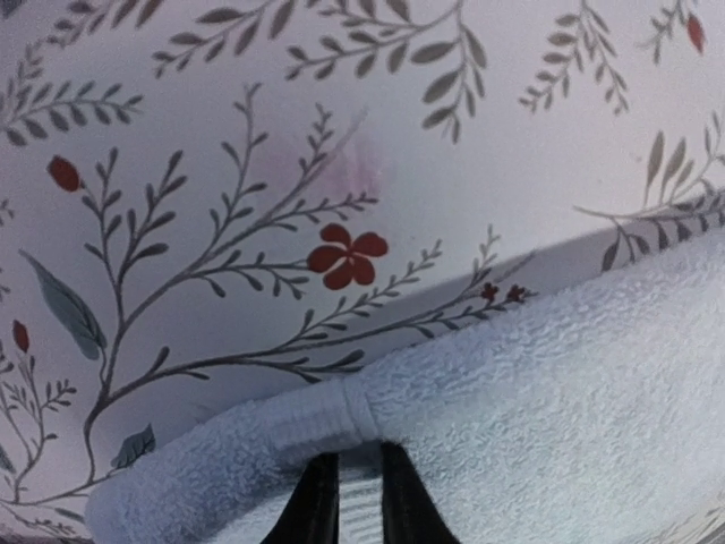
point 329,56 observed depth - 6 cm
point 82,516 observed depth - 11 cm
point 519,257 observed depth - 8 cm
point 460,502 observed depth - 10 cm
